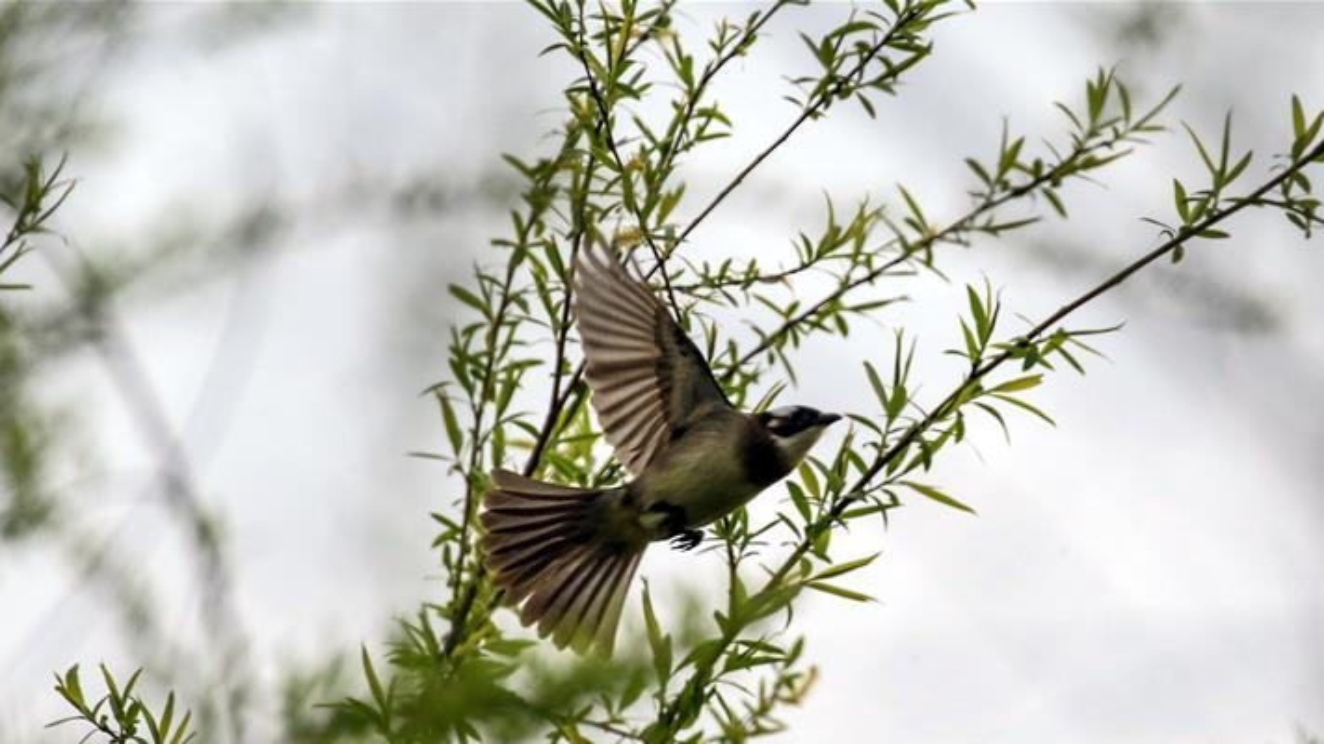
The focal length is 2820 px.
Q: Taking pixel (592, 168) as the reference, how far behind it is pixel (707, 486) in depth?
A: about 0.24 meters
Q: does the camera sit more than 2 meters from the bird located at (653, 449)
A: nope
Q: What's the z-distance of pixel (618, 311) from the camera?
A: about 1.38 meters
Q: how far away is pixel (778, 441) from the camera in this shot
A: about 1.38 meters
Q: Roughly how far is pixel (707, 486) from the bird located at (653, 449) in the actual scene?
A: about 0.04 meters
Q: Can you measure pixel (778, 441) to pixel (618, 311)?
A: about 0.10 meters
